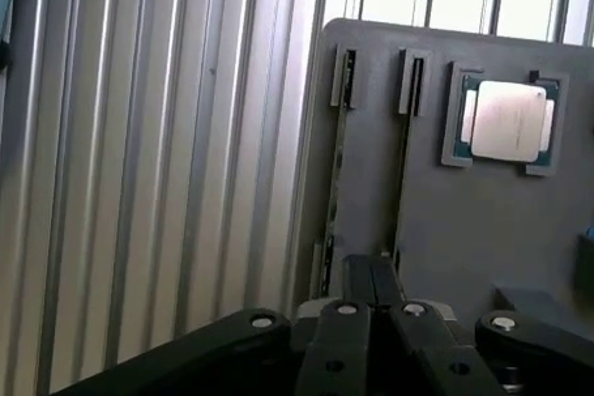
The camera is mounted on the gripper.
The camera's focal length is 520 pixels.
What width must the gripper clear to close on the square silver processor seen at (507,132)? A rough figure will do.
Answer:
4 centimetres
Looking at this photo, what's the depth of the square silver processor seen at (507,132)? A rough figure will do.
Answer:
That's 28 centimetres.
